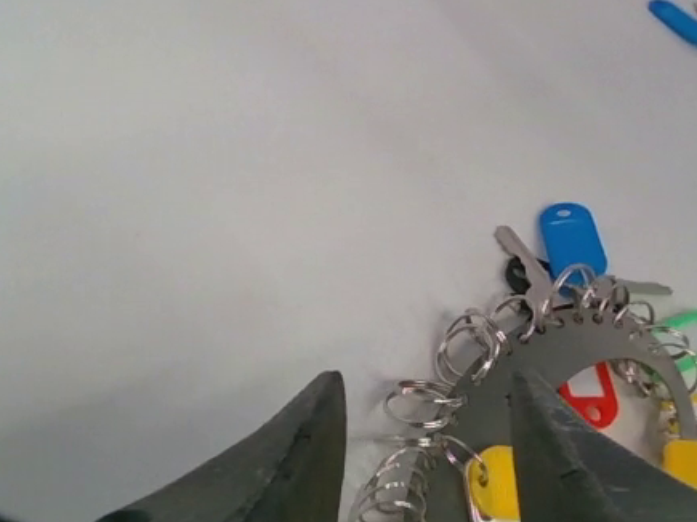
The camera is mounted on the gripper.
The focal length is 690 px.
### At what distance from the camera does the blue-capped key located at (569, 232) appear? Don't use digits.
eleven inches

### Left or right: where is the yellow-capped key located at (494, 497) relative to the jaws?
right

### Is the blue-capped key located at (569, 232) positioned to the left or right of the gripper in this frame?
right

